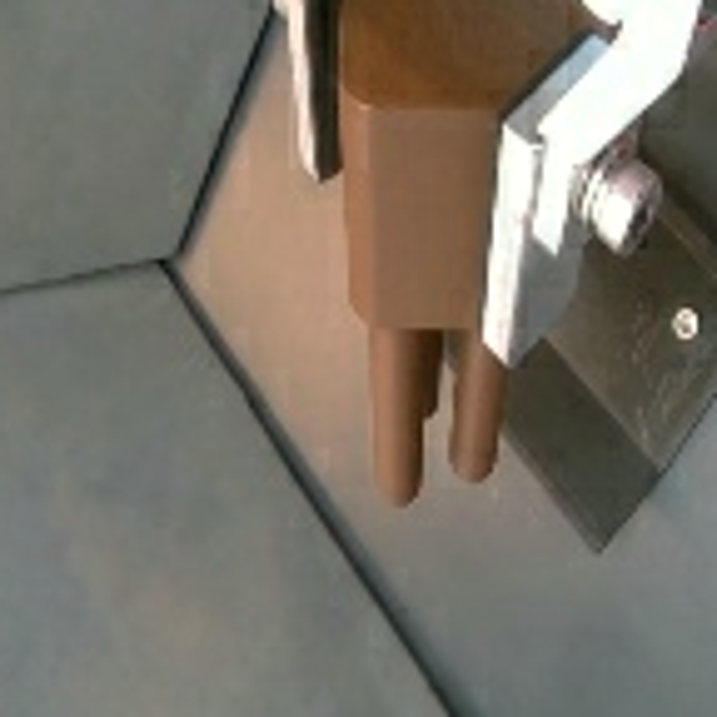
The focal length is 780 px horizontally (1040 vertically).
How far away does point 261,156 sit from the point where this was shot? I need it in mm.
468 millimetres, roughly.

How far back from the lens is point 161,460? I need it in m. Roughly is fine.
Estimated at 0.47 metres.

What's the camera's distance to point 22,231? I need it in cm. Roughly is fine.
Estimated at 51 centimetres.

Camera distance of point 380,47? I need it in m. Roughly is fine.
Its depth is about 0.12 metres.

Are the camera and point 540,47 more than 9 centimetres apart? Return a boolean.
True

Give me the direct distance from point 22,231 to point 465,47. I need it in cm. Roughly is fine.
It comes to 45 centimetres.

